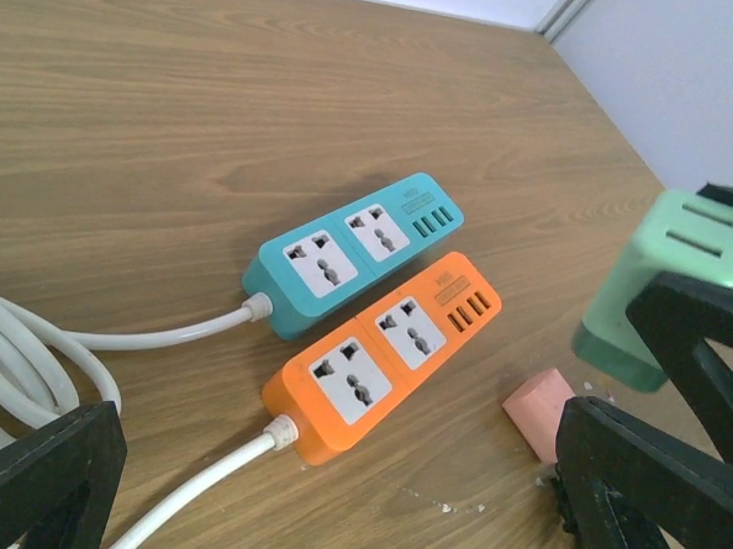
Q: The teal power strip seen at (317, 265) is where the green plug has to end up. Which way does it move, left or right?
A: Left.
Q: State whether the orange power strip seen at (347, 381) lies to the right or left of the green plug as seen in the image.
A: Left.
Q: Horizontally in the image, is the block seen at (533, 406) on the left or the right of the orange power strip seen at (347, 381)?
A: Right.
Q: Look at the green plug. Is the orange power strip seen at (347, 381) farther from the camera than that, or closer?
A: Farther.
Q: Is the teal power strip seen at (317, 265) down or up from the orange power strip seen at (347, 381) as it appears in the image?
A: Up.
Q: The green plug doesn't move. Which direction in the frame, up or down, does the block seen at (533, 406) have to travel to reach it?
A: Up.
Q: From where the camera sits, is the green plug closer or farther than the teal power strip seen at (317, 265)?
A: Closer.
